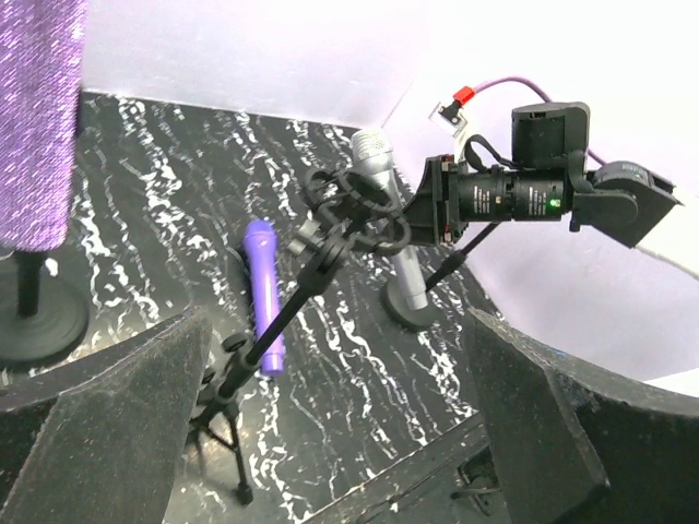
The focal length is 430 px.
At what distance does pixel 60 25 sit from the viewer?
0.735 feet

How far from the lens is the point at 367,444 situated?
551 mm

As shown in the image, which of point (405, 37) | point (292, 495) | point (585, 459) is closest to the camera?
point (585, 459)

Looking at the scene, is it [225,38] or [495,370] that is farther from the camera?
[225,38]

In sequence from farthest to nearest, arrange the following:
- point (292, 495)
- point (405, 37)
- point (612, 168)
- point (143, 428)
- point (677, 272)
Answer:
point (405, 37), point (677, 272), point (292, 495), point (612, 168), point (143, 428)

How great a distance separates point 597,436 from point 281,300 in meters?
0.565

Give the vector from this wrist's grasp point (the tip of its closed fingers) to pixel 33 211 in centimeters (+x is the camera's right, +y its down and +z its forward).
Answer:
(-18.8, -5.2, 11.0)

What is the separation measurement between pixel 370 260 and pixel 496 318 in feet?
1.003

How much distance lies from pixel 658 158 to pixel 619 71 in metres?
0.164

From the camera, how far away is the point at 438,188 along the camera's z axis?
467 mm

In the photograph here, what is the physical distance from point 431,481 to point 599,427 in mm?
566

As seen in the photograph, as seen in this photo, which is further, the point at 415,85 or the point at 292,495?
the point at 415,85

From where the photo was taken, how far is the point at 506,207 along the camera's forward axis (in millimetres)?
457

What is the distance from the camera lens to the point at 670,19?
66.3cm

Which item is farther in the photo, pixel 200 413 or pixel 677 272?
pixel 677 272

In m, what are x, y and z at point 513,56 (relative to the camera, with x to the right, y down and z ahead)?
(0.347, -0.422, 0.853)

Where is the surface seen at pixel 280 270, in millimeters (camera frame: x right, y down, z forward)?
(-94, 7, 659)

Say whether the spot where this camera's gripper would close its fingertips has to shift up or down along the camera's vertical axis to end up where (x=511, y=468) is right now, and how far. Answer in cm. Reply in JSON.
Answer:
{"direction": "down", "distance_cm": 3.4}

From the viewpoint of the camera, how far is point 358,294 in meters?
0.714

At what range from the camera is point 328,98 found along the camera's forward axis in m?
0.963

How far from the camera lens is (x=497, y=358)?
0.117 metres

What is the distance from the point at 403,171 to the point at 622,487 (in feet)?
3.441

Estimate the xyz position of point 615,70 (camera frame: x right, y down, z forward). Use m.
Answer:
(0.468, -0.333, 0.722)

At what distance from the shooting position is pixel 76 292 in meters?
0.472

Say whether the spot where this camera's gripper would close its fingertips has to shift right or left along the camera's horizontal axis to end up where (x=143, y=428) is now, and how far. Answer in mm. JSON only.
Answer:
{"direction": "left", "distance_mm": 44}

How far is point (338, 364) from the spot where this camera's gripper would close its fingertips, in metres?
0.472

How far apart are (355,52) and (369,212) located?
2.332ft
